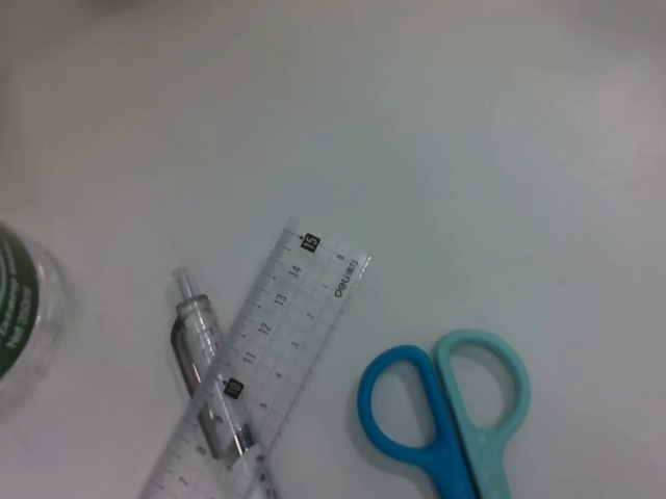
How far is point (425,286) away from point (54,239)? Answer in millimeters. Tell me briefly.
Straight line: 118 mm.

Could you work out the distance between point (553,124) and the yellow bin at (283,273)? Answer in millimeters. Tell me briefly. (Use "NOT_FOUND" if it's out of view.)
NOT_FOUND

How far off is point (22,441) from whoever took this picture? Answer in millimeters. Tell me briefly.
The camera is 189 mm from point (22,441).

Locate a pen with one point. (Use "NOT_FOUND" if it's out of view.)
(198,359)

